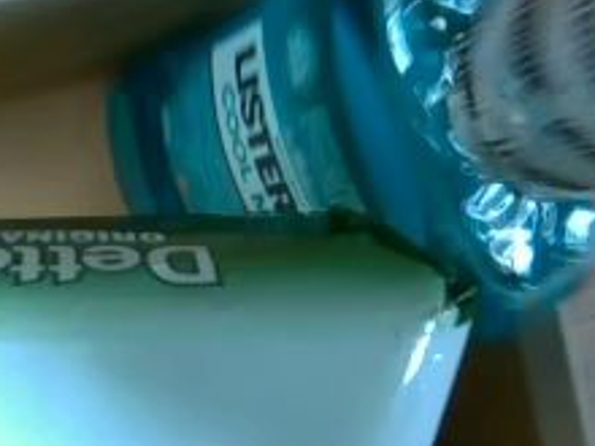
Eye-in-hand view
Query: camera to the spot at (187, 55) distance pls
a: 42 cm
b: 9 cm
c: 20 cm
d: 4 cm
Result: c: 20 cm
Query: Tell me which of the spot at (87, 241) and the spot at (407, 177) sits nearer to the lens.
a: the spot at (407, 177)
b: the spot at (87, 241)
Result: b: the spot at (87, 241)
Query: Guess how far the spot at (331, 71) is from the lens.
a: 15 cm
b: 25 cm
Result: a: 15 cm
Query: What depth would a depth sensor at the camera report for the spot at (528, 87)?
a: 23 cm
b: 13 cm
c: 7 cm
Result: b: 13 cm
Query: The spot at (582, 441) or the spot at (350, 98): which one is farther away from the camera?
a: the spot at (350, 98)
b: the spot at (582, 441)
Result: b: the spot at (582, 441)
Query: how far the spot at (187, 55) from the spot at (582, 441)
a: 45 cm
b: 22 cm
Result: b: 22 cm
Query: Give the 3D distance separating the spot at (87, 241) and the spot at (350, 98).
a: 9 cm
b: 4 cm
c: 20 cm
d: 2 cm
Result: a: 9 cm
